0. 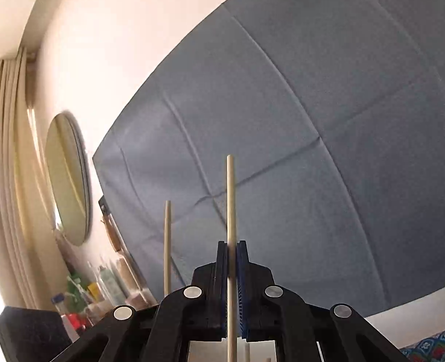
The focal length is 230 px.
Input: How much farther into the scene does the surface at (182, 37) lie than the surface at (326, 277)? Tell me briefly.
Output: Close to 7.9 cm.
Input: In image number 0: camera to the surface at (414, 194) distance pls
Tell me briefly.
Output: Somewhere near 21.7 cm.
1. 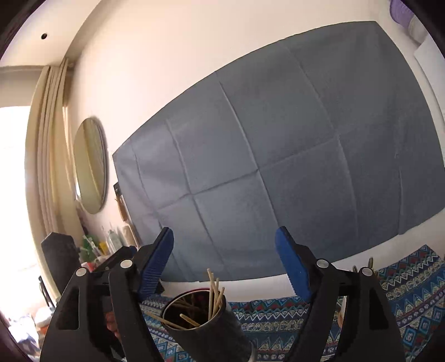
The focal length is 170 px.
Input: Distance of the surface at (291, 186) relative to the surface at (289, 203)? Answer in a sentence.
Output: The distance is about 4.2 cm.
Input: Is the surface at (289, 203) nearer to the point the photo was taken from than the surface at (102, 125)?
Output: yes
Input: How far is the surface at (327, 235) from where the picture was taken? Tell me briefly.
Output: 35.5 cm.
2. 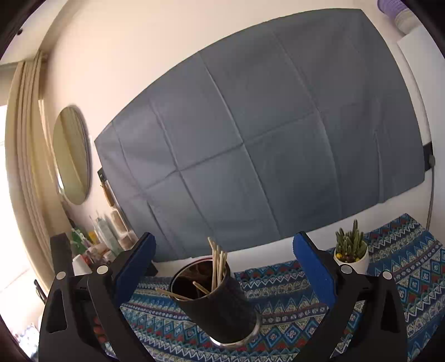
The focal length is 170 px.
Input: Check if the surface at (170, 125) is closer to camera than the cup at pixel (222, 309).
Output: no
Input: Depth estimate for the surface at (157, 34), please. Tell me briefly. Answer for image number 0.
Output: Depth: 41.6 cm.
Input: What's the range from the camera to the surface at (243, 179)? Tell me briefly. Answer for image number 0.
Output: Roughly 35.7 cm.
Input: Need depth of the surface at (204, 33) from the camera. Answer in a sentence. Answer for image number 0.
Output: Its depth is about 35.2 cm.
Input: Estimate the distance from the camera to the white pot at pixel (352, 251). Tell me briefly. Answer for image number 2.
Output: Looks like 22.1 cm.
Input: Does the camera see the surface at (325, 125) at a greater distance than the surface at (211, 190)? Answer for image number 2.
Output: no
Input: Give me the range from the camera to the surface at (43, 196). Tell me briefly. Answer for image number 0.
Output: Around 99.3 cm.
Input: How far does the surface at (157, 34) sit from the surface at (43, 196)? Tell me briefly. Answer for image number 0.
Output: Around 113.5 cm, point to point.
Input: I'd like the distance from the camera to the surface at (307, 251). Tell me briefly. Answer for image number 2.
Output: Depth: 8.8 cm.
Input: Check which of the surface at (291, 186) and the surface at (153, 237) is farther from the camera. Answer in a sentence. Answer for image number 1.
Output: The surface at (153, 237) is further.
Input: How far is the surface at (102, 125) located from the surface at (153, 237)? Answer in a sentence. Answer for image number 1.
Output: It's about 62.5 cm.
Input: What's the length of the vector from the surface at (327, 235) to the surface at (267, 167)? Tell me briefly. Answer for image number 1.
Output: About 23.0 cm apart.
